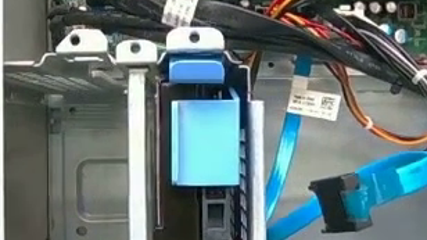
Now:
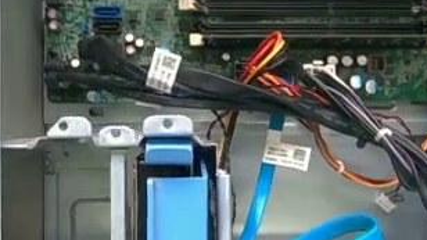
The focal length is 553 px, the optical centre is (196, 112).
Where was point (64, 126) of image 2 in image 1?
[76, 41]
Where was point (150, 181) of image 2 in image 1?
[174, 103]
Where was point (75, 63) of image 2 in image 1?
[82, 8]
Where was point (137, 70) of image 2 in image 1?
[152, 4]
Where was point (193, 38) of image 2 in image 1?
out of view
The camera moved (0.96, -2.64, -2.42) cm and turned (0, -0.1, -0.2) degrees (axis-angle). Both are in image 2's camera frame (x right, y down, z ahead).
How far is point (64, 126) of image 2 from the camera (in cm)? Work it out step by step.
Match in image 1: (76, 41)
Lens distortion: small
With the camera's turn undone = (76, 41) rotated by (0, 0.1, 0.2) degrees = (77, 41)
Parallax in y = 41 - 126 = -85 px
Pixels from centre = 41 - 112 = -71 px
Depth = (focal length * move down - pixels from centre * move ahead) / parallax = (553 * (-2.64) - (-71) * (-2.42)) / (-85) = (-1459.92 - 171.82) / (-85) = -1631.74 / (-85) = 19.2 cm
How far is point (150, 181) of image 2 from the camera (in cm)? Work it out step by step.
Match in image 1: (174, 103)
Lens distortion: small
With the camera's turn undone = (174, 103) rotated by (0, 0.1, 0.2) degrees = (175, 103)
Parallax in y = 103 - 181 = -78 px
Pixels from centre = 103 - 112 = -9 px
Depth = (focal length * move down - pixels from centre * move ahead) / parallax = (553 * (-2.64) - (-9) * (-2.42)) / (-78) = (-1459.92 - 21.78) / (-78) = -1481.7 / (-78) = 19.0 cm
